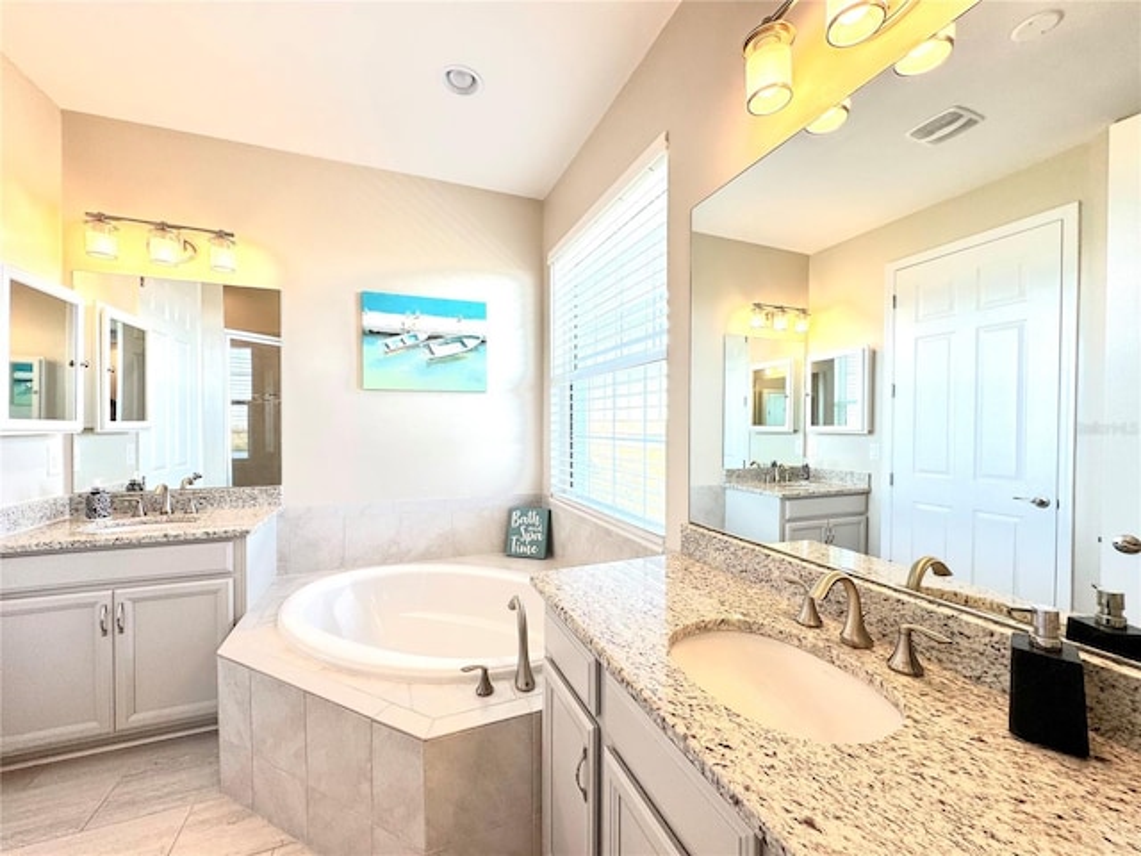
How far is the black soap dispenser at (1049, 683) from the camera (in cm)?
64.5
